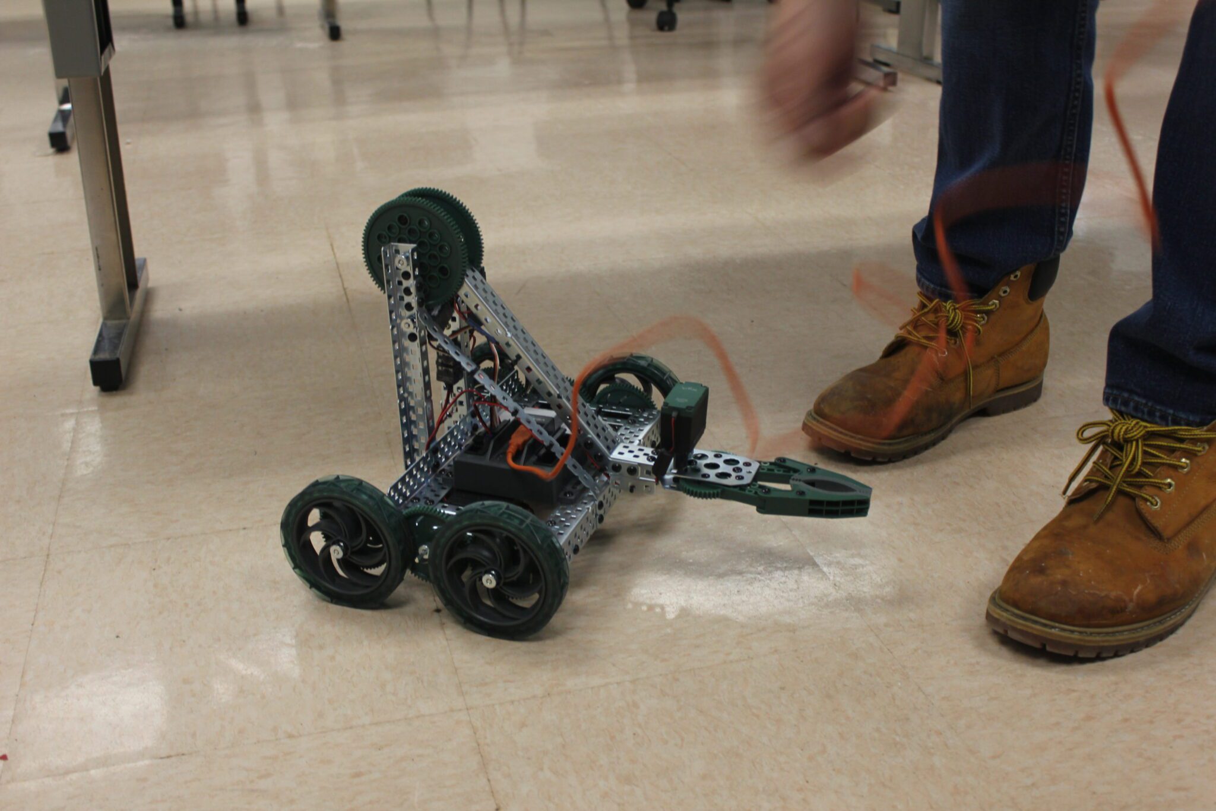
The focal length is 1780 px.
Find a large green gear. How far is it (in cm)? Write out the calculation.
Position in the image: (427, 241)
Opposite edges: (376, 210), (464, 282)
Size in pixels = √((464 − 376)² + (282 − 210)²) = 114 px
Actual size ≈ 8.5 cm
Depth = focal length × actual size ÷ size in pixels = 1780 × 8.5 ÷ 114 = 132.7 cm
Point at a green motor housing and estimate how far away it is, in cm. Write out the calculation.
Position in the image: (682, 421)
Opposite edges: (661, 475), (693, 383)
Size in pixels = √((693 − 661)² + (475 − 383)²) = 97 px
Actual size ≈ 7.5 cm
Depth = focal length × actual size ÷ size in pixels = 1780 × 7.5 ÷ 97 = 137.6 cm
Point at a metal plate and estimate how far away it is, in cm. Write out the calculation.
Position in the image: (719, 468)
Opposite edges: (673, 471), (759, 469)
Size in pixels = √((759 − 673)² + (471 − 469)²) = 86 px
Actual size ≈ 6.7 cm
Depth = focal length × actual size ÷ size in pixels = 1780 × 6.7 ÷ 86 = 138.7 cm
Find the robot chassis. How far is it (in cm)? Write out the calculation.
Position in the image: (500, 422)
Opposite edges: (310, 485), (865, 510)
Size in pixels = √((865 − 310)² + (510 − 485)²) = 556 px
Actual size ≈ 42.2 cm
Depth = focal length × actual size ÷ size in pixels = 1780 × 42.2 ÷ 556 = 135.1 cm
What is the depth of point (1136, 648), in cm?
129.2
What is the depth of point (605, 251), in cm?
207.4
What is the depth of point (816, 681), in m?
1.263
